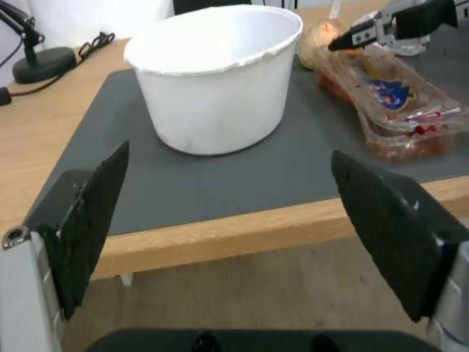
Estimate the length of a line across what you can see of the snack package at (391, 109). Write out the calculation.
True size ≈ 20.5 cm
Opposite edges: (313, 53), (447, 149)
Size in pixels = sqrt((447 - 313)^2 + (149 - 53)^2) = 165 px
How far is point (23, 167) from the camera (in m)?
0.360
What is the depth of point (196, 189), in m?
0.286
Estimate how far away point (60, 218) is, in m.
0.079
